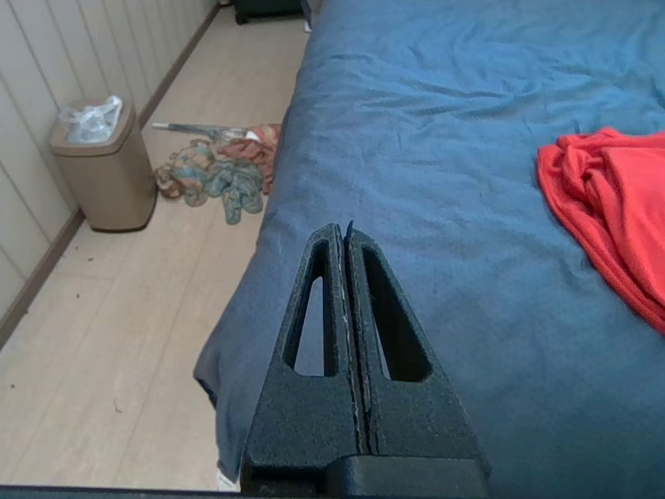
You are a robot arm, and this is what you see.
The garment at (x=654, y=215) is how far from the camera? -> 45 cm
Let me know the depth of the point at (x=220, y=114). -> 146 cm
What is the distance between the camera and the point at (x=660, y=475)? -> 39 cm
